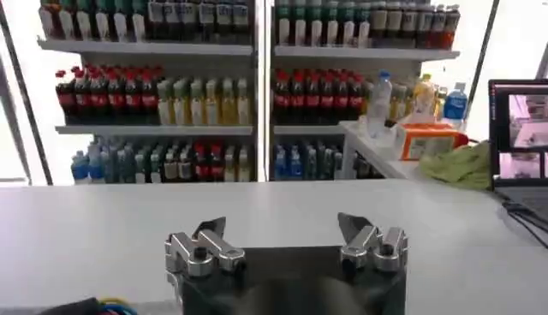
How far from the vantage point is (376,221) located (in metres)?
0.51

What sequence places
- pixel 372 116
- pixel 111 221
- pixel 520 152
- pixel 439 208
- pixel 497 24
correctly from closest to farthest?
pixel 111 221 → pixel 439 208 → pixel 520 152 → pixel 372 116 → pixel 497 24

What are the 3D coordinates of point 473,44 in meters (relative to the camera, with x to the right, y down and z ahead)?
(1.206, -0.724, 1.725)

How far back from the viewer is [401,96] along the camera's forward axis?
1372 mm

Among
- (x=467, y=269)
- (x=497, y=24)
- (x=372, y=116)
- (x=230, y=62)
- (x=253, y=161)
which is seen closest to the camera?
(x=467, y=269)

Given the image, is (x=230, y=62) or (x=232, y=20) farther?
(x=230, y=62)

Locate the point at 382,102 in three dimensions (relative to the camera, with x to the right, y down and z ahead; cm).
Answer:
(35.7, -20.5, 96.1)

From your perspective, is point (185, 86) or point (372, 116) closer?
point (372, 116)

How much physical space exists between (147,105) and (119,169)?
1.150 ft

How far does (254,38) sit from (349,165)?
0.66 metres

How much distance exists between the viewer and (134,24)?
1.19 metres

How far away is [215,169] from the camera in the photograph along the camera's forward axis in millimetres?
1392

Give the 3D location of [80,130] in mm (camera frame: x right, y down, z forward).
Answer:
(-895, -145, 1272)

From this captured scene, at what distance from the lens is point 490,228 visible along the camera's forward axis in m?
0.50

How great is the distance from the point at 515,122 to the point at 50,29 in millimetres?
1647

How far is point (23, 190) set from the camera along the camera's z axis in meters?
0.57

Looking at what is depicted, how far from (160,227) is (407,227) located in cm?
42.4

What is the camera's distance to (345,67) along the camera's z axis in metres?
1.60

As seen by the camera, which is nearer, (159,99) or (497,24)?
(159,99)

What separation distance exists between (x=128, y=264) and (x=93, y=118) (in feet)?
3.78

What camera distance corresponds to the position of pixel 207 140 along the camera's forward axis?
1505mm

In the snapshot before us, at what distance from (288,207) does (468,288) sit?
11.83 inches

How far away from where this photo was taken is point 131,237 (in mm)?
444
